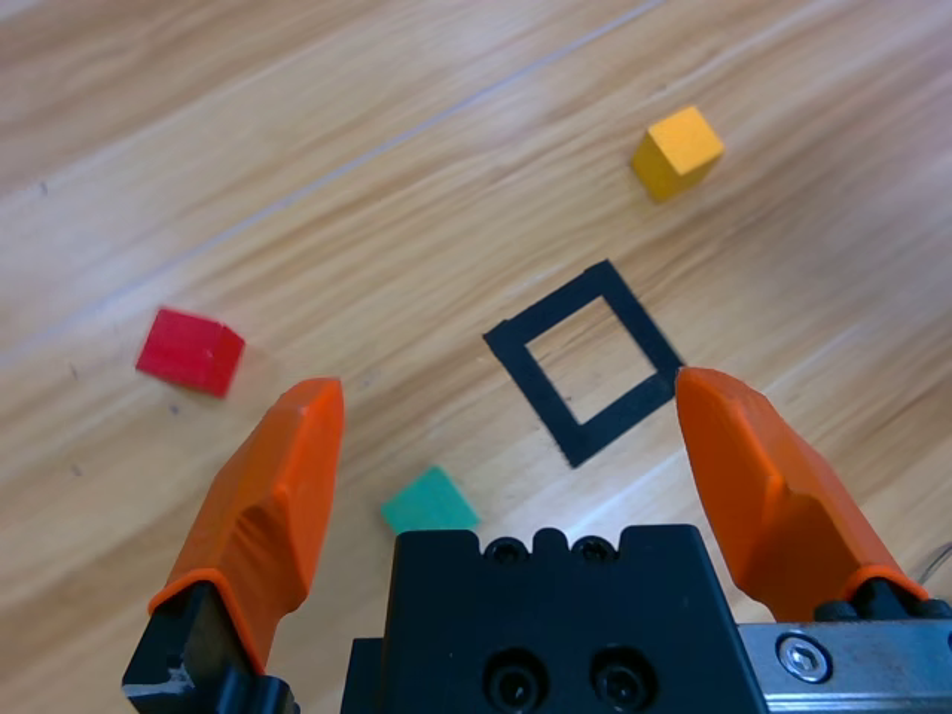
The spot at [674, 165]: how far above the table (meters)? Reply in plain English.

Its height is 0.040 m.

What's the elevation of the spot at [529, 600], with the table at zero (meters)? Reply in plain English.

Its height is 0.293 m.

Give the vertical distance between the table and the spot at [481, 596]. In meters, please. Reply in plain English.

It's 0.292 m up.

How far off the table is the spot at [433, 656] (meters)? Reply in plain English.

It's 0.297 m up.

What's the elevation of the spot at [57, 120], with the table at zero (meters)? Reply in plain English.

It's 0.000 m up.

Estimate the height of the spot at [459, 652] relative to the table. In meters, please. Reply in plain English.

It's 0.297 m up.

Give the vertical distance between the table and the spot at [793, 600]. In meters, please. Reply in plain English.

It's 0.266 m up.

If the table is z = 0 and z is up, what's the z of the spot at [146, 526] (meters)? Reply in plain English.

Its height is 0.000 m.

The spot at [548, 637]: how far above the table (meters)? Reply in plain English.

Its height is 0.297 m.

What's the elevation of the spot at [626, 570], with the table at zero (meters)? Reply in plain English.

Its height is 0.290 m.

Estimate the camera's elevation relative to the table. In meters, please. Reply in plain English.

The camera is at 0.369 m.

